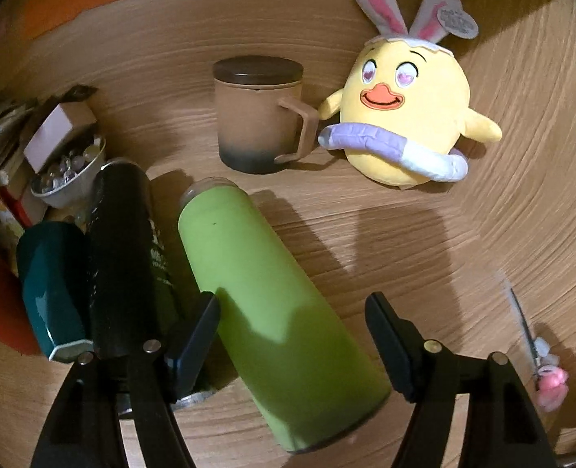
If you measured from the camera, would the surface at (397, 47) or the surface at (305, 328) be closer? The surface at (305, 328).
Distance from camera: which is greater, the surface at (474, 218) or the green cup at pixel (269, 311)? The surface at (474, 218).
In this picture, how far from the camera is the surface at (238, 122)? 22.1 centimeters.
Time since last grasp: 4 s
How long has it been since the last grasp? 4 seconds
The surface at (495, 333) or the surface at (234, 392), farther from camera? The surface at (495, 333).
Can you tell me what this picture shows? A light green bottle-shaped container lies on its side near a brown and black lidded mug, a yellow plush chick with bunny ears, and some darker containers on the left.
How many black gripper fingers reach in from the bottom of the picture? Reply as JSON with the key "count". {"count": 2}
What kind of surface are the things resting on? A light wood-grain surface
